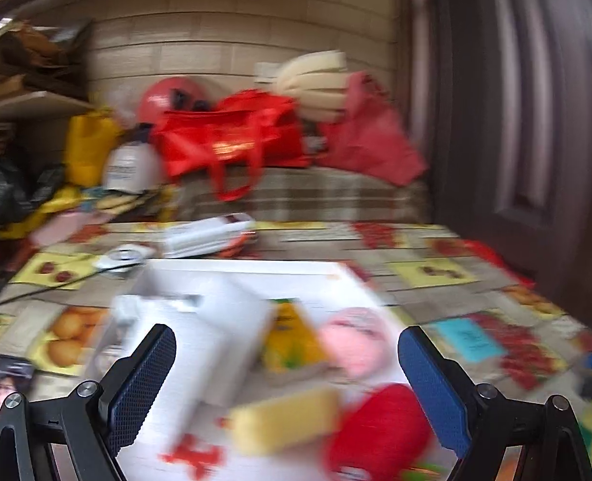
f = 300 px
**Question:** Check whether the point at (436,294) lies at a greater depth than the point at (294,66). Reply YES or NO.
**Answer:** NO

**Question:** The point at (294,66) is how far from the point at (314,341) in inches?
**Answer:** Approximately 31.9in

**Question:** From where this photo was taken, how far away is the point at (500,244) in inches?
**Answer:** Approximately 30.6in

